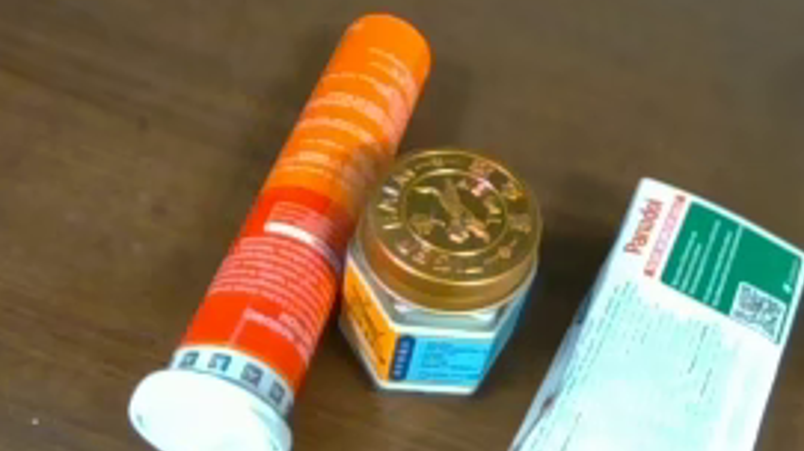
The gold-capped jar lies, in relation to the orange bottle, on the right side of it in the image.
In image terms, the vertical direction the gold-capped jar must move to reach the orange bottle is down.
